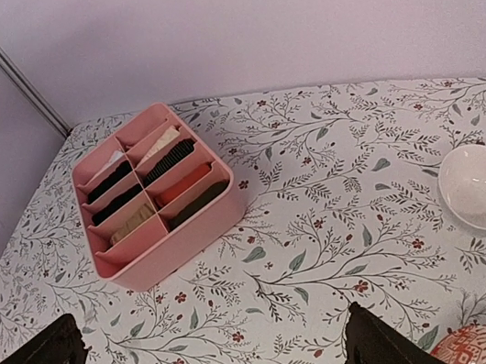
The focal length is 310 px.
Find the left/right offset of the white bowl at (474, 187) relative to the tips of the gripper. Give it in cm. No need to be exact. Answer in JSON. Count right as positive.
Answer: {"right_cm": 33}
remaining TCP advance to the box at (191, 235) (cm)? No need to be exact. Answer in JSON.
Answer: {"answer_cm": 27}
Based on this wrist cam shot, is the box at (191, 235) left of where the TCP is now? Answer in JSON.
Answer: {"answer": true}
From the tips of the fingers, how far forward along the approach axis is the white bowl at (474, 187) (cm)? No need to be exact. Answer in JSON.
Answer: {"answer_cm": 19}
